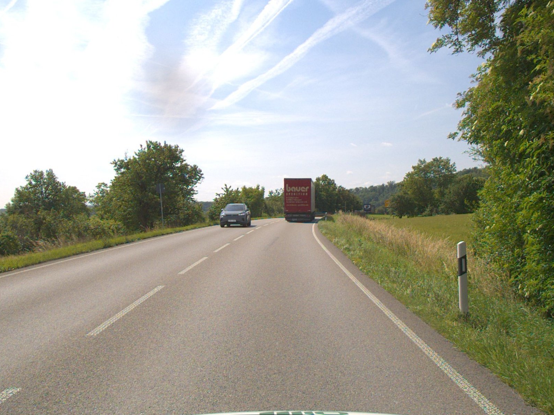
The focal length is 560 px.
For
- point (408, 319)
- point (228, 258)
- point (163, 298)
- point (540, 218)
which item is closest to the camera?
point (408, 319)

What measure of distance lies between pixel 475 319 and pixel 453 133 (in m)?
3.80

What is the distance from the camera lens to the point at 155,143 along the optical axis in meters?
46.0

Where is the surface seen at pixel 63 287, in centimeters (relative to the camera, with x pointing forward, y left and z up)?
(1025, 393, -140)

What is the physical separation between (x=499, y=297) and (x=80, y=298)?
6704mm

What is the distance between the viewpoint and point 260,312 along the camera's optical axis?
792cm

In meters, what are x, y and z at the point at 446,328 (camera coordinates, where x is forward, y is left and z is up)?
(7.04, -2.12, -1.45)

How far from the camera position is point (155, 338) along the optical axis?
6.26 m

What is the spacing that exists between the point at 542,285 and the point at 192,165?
40903mm

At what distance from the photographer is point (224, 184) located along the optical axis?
7348 cm

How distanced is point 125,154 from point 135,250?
29349 mm

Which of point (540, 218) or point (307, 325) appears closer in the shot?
point (307, 325)

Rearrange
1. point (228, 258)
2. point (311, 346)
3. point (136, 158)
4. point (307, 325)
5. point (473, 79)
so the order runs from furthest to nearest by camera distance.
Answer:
point (136, 158) → point (228, 258) → point (473, 79) → point (307, 325) → point (311, 346)

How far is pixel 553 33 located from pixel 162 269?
31.4ft

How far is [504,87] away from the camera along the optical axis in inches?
367

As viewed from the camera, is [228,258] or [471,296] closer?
[471,296]

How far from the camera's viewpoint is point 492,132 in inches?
410

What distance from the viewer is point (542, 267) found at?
28.1 feet

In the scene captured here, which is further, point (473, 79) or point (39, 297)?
point (473, 79)

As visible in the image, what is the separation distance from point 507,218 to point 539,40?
5.84 m

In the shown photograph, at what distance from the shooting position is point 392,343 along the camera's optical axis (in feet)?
20.5

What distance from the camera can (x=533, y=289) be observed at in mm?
9095

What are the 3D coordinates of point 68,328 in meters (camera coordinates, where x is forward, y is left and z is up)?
(6.86, 2.56, -1.42)
